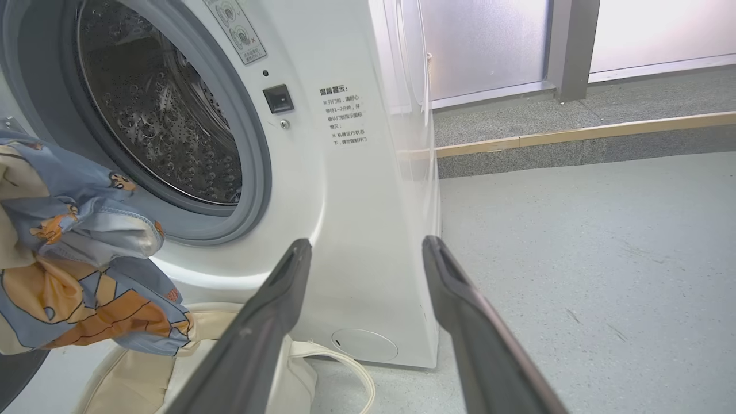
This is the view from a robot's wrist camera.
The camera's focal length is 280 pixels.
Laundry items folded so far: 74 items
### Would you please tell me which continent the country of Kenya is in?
Kenya is in Africa.

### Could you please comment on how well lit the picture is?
The picture is brightly lit, and most things in it are easy to make out.

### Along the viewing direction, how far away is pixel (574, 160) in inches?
around 33.2 inches

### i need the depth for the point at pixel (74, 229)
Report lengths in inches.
around 8.9 inches

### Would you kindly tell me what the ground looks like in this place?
The ground is a smooth, pale grey floor with a few faint marks.

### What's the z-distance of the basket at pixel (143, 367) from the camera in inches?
around 17.2 inches

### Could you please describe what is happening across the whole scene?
A white front-loading washing machine stands with its drum opening in view, and a blue and orange patterned fabric hangs in front of it at the left. A cream-coloured bag or basket with a strap sits below the fabric. Two dark gripper fingers reach in from the bottom of the view.

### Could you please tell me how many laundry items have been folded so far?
74 items

